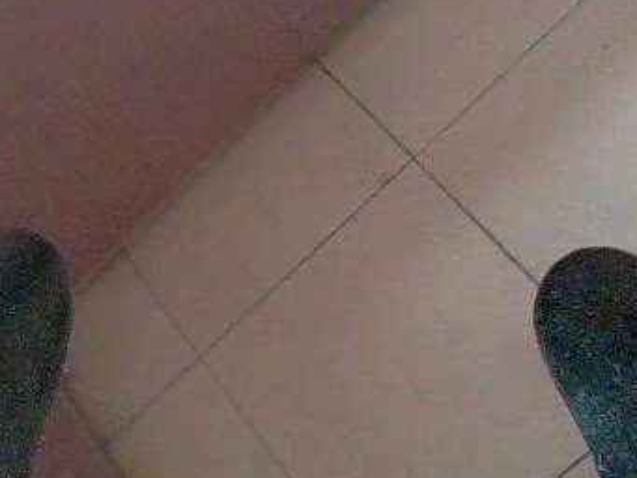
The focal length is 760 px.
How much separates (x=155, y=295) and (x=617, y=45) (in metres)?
0.51

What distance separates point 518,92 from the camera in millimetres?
706

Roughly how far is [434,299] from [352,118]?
197 mm

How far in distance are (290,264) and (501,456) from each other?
262 mm

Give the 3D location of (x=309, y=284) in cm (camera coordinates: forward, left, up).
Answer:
(74.8, 1.1, -4.5)

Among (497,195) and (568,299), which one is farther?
(497,195)

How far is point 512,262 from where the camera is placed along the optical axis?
692 millimetres

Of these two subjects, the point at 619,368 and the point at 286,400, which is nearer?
the point at 619,368

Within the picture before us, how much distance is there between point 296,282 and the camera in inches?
29.63

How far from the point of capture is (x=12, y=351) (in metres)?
0.08

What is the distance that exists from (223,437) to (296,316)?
0.14 metres

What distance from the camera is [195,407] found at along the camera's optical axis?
0.77 m

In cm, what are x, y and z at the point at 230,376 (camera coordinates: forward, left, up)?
(76.3, 9.0, -13.8)

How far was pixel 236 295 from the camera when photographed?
0.77 meters

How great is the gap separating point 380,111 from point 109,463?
46.1 cm

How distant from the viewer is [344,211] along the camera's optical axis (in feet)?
2.46

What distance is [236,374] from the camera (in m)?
0.76

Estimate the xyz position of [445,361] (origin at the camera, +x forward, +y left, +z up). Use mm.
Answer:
(699, -113, -110)

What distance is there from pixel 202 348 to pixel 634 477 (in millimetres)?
714

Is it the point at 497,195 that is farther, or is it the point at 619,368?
the point at 497,195

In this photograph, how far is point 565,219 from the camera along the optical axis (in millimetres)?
684
